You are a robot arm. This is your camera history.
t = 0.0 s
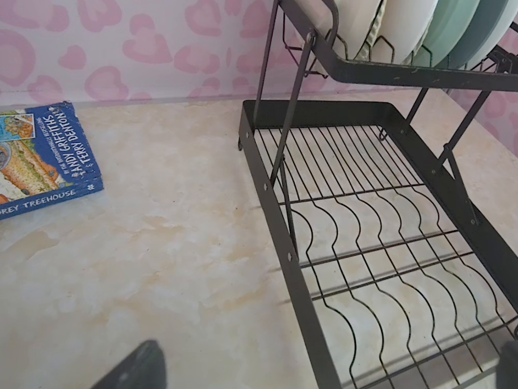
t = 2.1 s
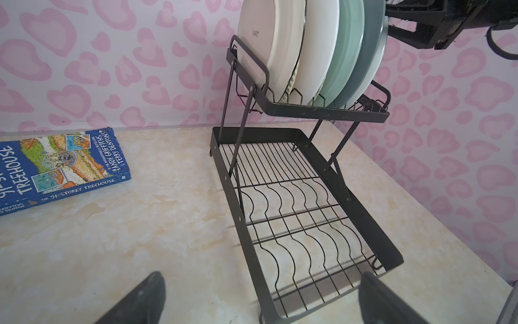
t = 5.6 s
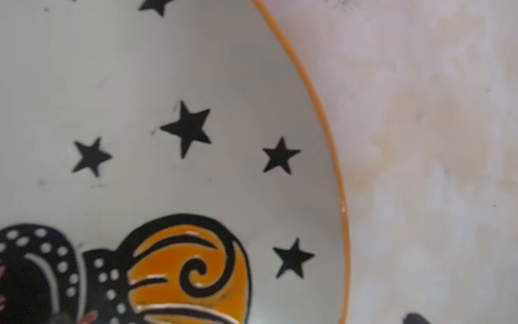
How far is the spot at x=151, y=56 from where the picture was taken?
About 9.4 cm
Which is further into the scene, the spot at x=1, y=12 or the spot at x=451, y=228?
The spot at x=451, y=228
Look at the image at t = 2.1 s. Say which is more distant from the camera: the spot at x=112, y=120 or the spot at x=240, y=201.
The spot at x=112, y=120
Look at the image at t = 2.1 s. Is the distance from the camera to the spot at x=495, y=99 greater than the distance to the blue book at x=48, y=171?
Yes
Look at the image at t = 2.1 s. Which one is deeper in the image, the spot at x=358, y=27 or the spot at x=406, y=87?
The spot at x=406, y=87
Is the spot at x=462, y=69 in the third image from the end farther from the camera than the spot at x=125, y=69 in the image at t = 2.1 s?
No
